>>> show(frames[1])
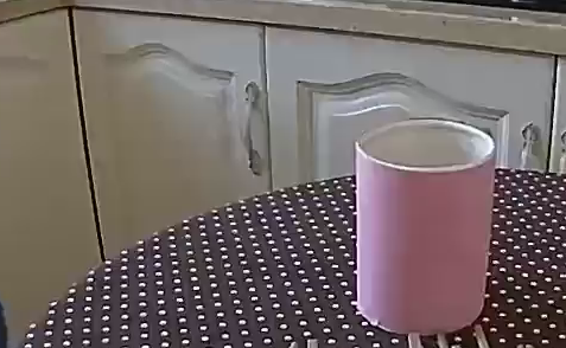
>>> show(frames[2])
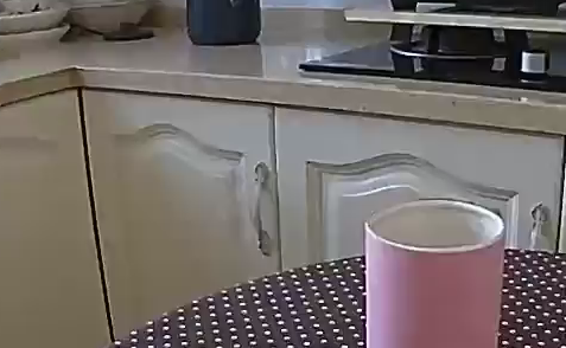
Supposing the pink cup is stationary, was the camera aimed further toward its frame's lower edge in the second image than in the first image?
no
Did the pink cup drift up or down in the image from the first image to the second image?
down
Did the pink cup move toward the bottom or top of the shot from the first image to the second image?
bottom
